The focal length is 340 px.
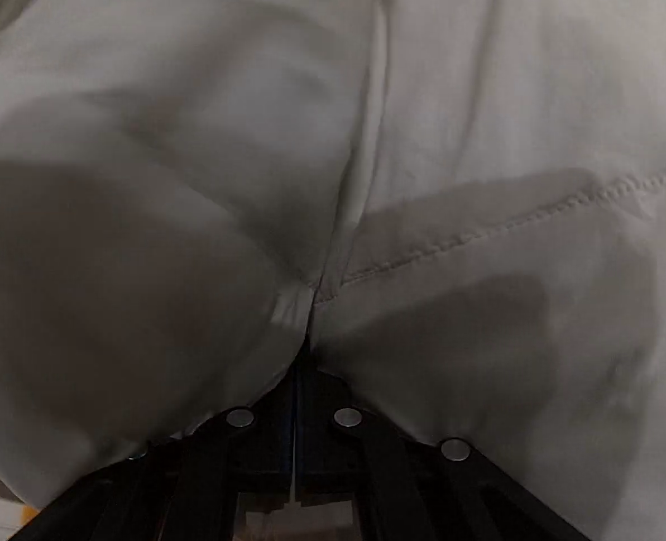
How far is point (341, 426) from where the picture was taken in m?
0.08

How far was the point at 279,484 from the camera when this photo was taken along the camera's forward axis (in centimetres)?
6.5

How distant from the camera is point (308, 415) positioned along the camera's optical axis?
8.3 centimetres

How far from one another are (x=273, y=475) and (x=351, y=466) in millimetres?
17

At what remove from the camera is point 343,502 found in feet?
0.24

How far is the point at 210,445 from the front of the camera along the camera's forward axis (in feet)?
0.21

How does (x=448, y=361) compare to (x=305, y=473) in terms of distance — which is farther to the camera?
(x=448, y=361)

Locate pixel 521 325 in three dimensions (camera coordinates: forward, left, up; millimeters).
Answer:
(83, -51, -15)

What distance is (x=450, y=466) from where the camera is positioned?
6.5cm

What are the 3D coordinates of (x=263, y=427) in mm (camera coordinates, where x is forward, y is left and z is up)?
(78, 17, -39)

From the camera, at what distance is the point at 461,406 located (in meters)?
0.09

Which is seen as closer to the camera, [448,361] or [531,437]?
[531,437]

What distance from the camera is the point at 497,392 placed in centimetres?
8.3

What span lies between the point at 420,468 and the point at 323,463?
2.3 centimetres

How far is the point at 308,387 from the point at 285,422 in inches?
0.61

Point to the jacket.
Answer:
(496, 123)

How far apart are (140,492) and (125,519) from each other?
1.0cm
